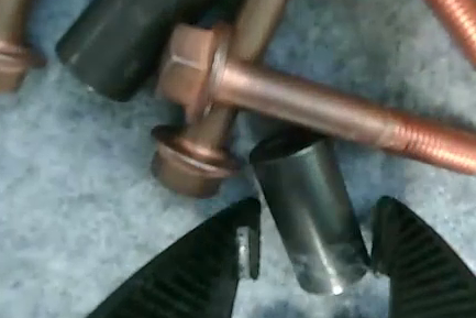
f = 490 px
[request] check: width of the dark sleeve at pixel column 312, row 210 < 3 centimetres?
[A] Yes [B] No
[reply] A
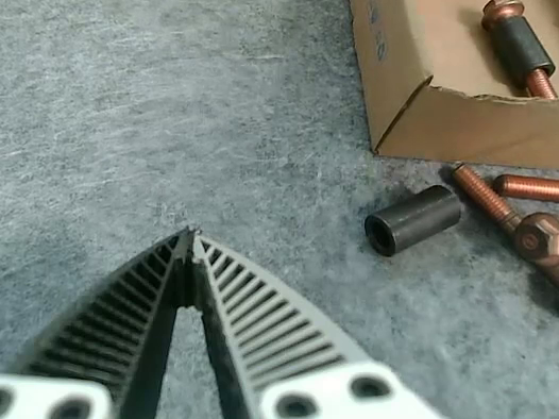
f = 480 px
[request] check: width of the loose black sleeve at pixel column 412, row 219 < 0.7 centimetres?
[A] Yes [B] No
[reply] B
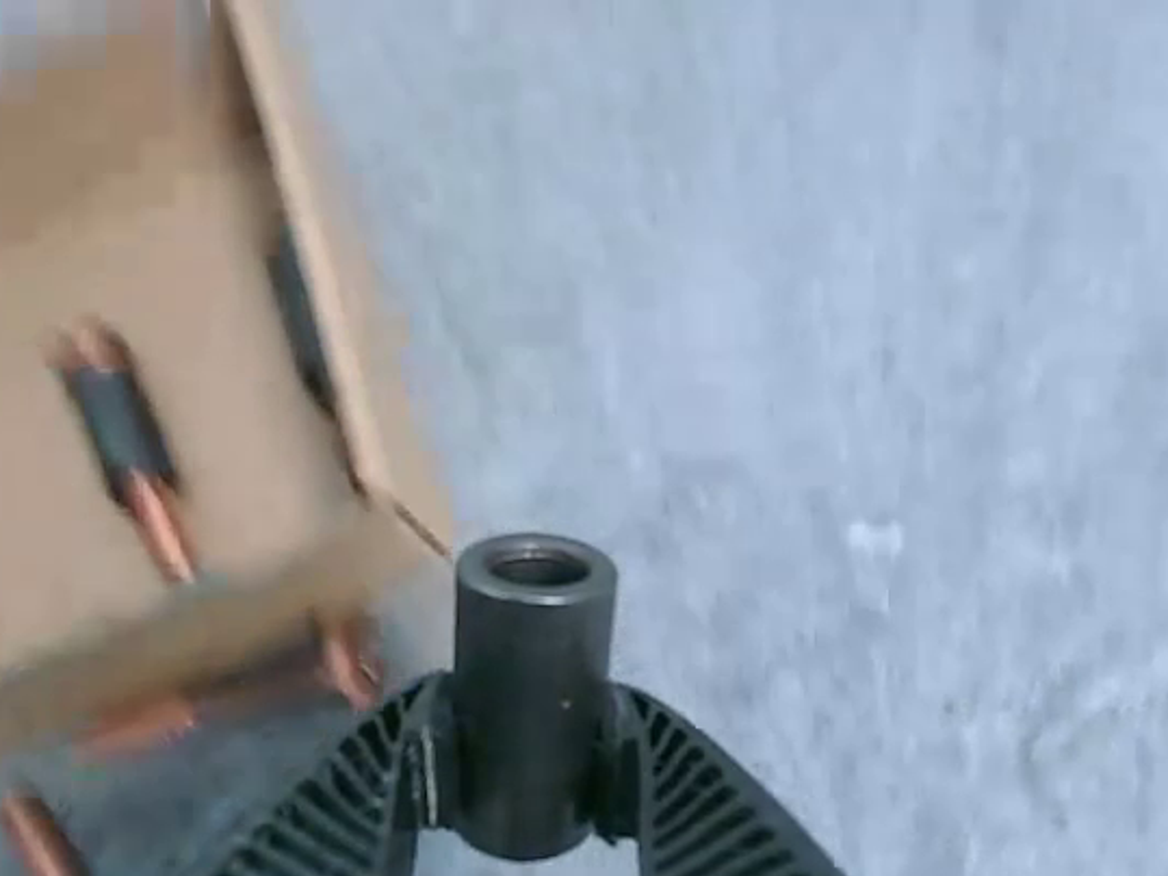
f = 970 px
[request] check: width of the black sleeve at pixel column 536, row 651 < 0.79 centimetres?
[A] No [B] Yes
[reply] A
